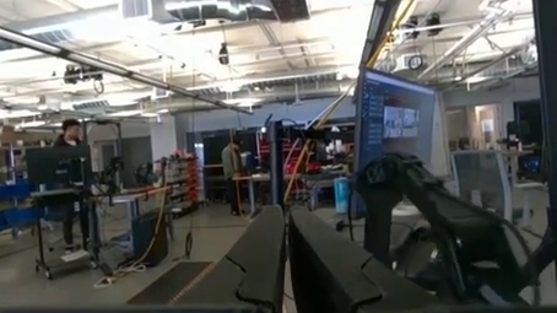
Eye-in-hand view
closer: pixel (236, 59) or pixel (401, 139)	Pixel (401, 139)
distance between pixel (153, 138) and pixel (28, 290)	2.81 meters
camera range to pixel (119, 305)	3.36 meters
